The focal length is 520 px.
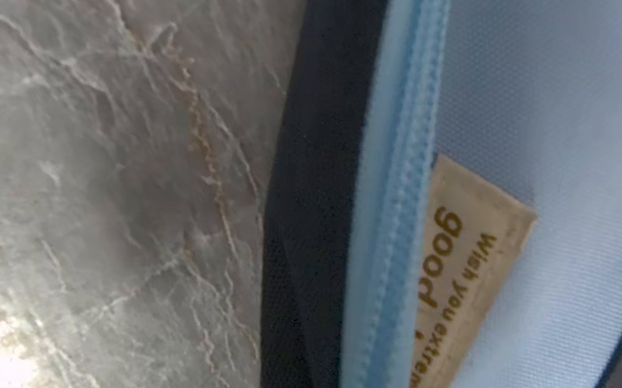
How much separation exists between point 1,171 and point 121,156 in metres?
0.019

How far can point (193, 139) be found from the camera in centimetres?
10.2

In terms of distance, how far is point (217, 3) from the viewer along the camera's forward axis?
9.3cm

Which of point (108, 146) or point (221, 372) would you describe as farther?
point (221, 372)

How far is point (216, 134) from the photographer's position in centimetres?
10.2

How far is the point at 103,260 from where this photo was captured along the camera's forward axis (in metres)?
0.106

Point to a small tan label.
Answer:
[477,280]

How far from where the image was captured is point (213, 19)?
3.71 inches

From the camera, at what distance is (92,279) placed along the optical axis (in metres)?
0.107

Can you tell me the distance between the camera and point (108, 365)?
4.52 inches

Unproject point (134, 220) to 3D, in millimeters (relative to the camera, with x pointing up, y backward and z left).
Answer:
(-4, -104, 33)

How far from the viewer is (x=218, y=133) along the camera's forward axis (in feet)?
0.336

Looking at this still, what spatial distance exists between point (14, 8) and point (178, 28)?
2.4 cm

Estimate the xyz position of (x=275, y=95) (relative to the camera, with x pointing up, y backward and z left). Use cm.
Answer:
(1.8, -10.3, 0.6)

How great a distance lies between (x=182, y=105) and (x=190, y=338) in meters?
0.048

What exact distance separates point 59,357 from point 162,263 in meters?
0.026
